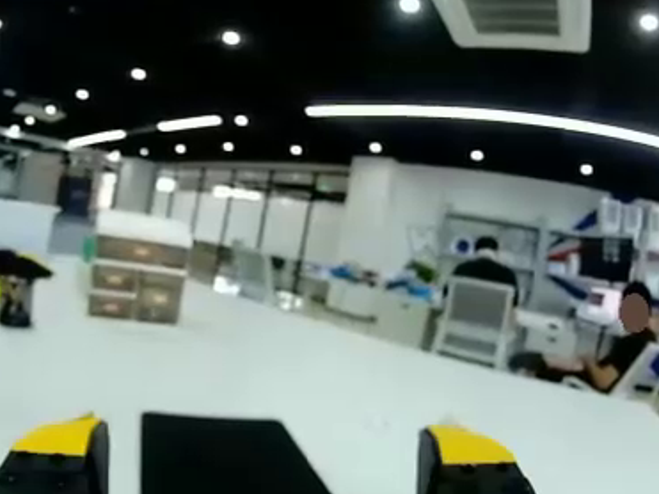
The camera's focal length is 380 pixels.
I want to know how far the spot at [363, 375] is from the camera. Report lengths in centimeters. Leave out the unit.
79.2
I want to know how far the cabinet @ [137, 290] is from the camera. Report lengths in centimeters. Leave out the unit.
77.1
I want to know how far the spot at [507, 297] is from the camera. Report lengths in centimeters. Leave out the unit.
213.6
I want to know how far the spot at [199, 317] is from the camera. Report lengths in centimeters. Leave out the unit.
98.8
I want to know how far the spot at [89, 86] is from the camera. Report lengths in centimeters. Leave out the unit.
415.7
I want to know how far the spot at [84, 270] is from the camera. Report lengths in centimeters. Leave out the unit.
121.2
